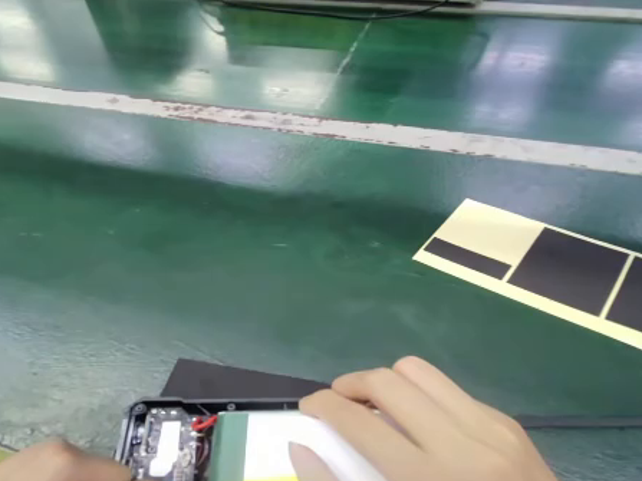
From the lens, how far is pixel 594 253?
363mm

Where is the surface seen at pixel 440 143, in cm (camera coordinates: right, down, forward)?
(11.4, -12.7, 46.3)

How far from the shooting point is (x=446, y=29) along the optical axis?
74.8cm

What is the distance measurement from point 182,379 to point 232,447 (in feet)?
0.252

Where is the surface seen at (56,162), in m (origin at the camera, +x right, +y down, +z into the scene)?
(-0.270, -0.105, 0.425)

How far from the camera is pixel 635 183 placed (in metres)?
0.426

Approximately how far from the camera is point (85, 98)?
1.645 ft

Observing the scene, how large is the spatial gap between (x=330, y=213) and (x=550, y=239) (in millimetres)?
172

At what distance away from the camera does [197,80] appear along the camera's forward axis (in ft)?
15.762

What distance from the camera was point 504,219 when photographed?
381 millimetres

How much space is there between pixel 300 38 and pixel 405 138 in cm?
50.6

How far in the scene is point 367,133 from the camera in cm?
46.3

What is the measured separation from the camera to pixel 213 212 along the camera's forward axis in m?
0.372

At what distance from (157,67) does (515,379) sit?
4.438 ft

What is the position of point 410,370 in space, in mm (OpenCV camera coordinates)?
(37, 75, 198)

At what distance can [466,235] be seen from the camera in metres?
0.366
